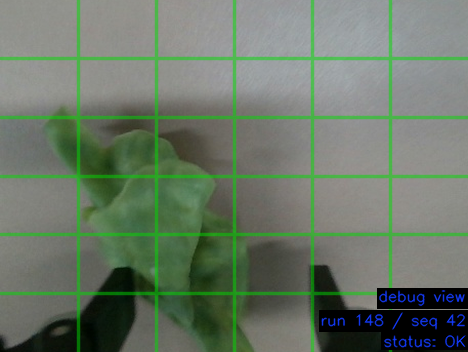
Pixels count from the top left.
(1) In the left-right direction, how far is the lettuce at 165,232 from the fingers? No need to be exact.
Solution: left: 2 centimetres
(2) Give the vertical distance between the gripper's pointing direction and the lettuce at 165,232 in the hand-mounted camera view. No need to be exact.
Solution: up: 3 centimetres
